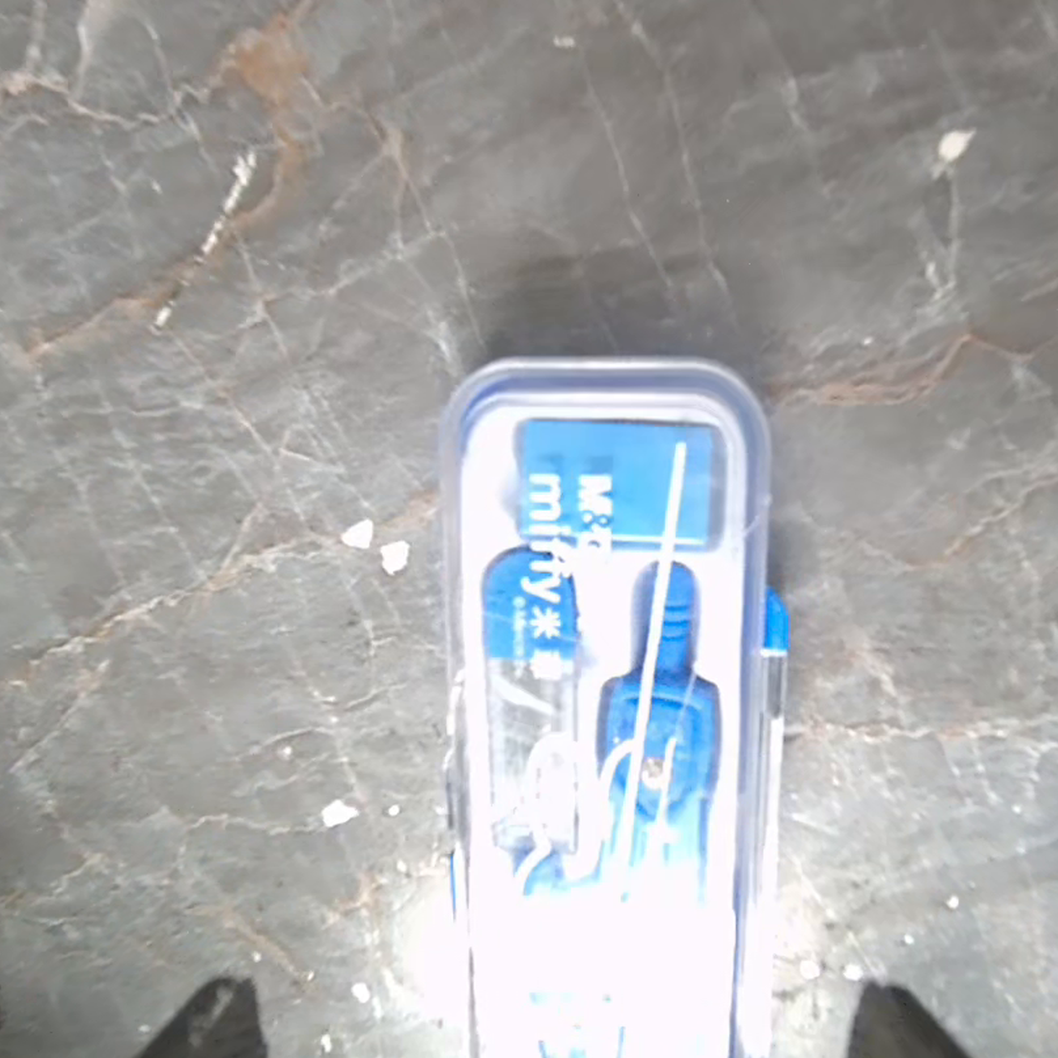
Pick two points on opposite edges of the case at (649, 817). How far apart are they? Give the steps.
Physical size: about 5.4 cm
Opposite edges: (454, 823), (773, 814)
Size in pixels = sqrt((773 - 454)^2 + (823 - 814)^2) = 319 px
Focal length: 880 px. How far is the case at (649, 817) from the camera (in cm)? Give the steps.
Distance from the camera = focal length * physical size / size in pixels = 880 * 5.4 / 319 = 14.9 cm
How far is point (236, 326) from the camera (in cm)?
14.9
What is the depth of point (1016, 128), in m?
0.123
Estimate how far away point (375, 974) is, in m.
0.177
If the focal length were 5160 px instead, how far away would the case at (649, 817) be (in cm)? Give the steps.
Distance from the camera = focal length * physical size / size in pixels = 5160 * 5.4 / 319 = 87.3 cm
